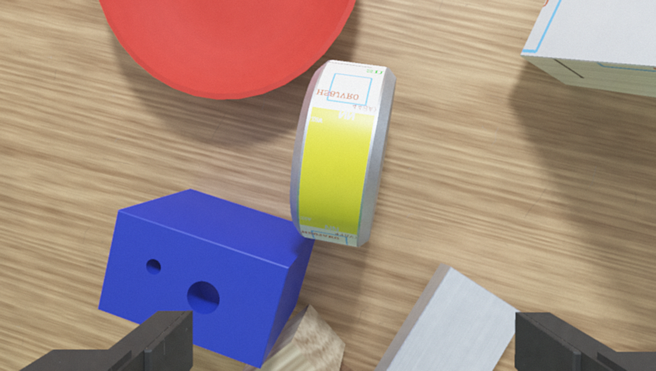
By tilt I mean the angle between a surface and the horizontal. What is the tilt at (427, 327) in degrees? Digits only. 15
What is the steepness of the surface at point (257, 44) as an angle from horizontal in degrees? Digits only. 20
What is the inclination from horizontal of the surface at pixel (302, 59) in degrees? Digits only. 52
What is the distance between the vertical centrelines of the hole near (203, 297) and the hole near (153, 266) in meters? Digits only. 0.027
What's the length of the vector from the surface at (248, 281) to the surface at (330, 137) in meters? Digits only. 0.076
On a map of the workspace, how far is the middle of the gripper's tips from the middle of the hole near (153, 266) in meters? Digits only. 0.097
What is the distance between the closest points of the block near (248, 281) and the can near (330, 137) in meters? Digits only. 0.008
